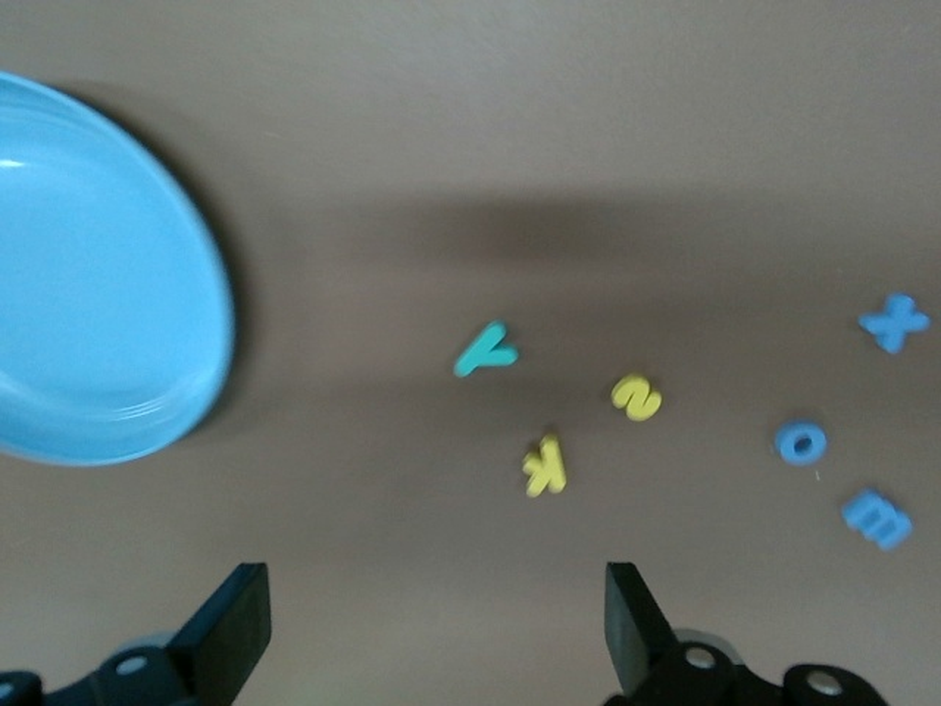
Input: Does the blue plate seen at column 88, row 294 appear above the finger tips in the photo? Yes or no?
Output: Yes.
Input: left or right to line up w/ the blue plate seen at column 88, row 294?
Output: Left.
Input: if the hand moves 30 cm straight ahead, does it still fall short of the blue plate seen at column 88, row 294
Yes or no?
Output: No.
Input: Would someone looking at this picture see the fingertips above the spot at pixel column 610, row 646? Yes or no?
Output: Yes.
